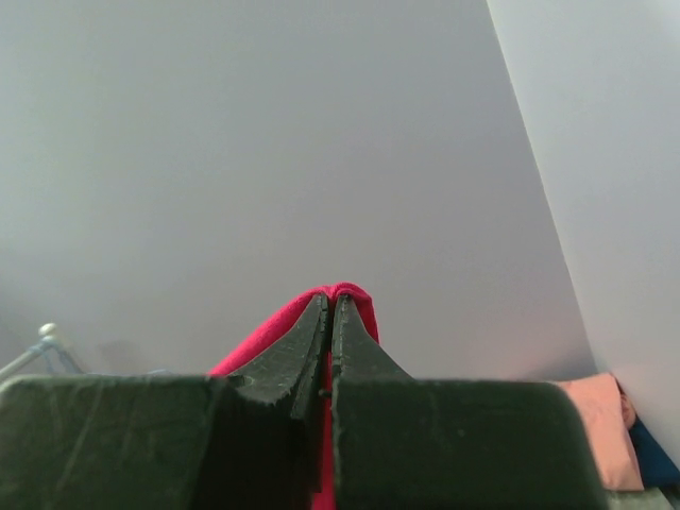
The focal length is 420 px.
farther from camera: the spot at pixel (114, 190) than the spot at pixel (171, 363)? Return a boolean.

false

Work out how far the spot at pixel (307, 103) is from the camera's viewpoint. I need it in mm.

735 millimeters

Any idea how far the spot at pixel (148, 168) is from the spot at pixel (307, 103) (mm)?

331 millimeters

Give me the direct distance from the spot at pixel (171, 363) to the spot at pixel (295, 237). I need it in mm.

434 millimeters

How far away from the viewer does the spot at pixel (328, 219) sit (mm)?

812 millimeters

What's the z-distance of the spot at pixel (148, 168) from the camera (mm)?

792 millimeters

